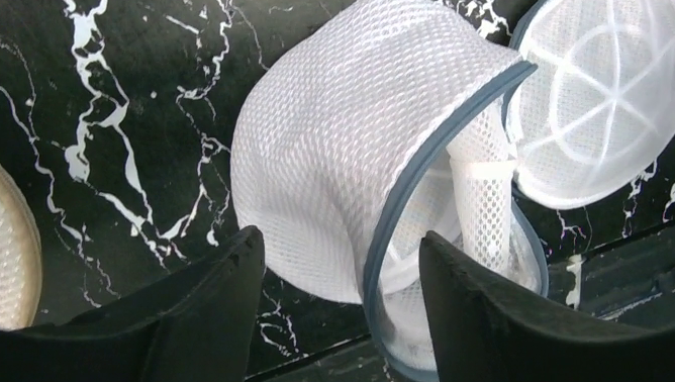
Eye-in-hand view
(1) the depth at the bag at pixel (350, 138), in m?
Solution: 0.146
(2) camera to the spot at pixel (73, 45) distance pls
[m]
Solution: 0.223
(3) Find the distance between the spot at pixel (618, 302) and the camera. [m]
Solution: 0.374
